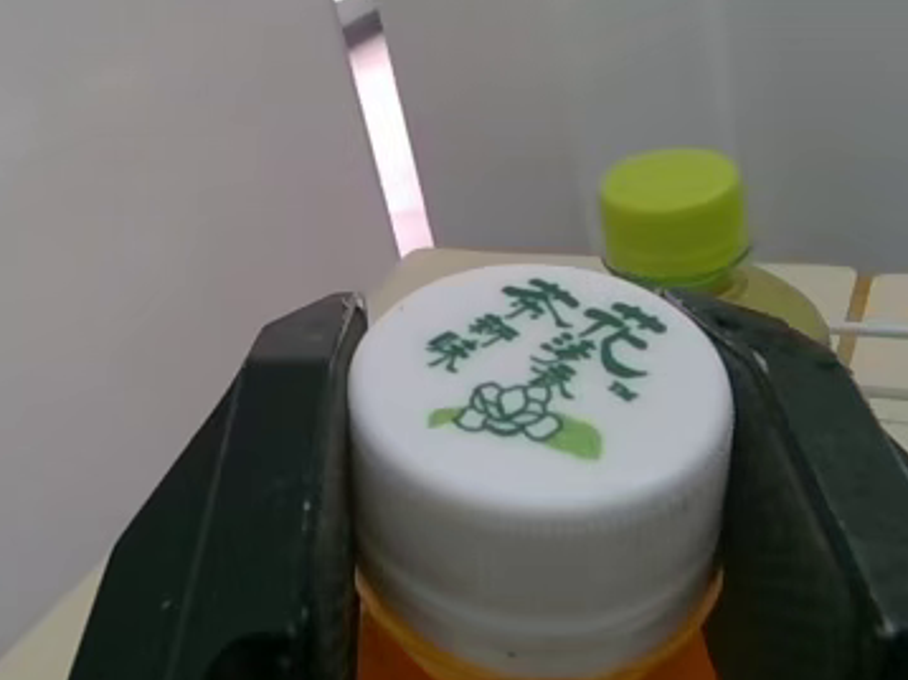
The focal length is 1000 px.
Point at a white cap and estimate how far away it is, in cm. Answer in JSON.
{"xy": [538, 404], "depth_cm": 7.6}
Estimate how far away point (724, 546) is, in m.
0.08
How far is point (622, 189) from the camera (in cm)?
20.3
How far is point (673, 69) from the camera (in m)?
0.88
